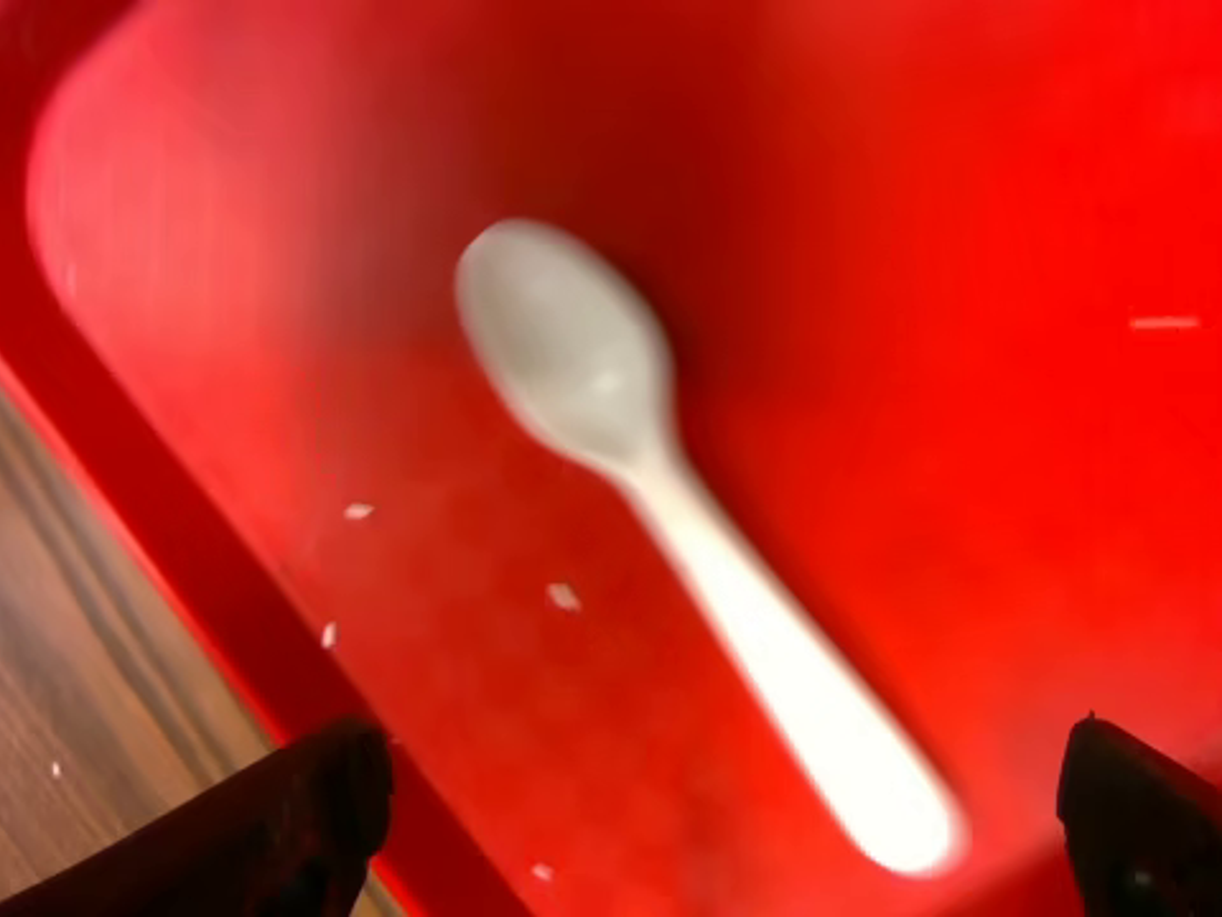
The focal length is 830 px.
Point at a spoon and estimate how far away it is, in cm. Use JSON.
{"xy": [675, 551], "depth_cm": 17.2}
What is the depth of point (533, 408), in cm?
17.1
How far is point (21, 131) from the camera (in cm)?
18.3
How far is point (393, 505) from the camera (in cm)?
18.5
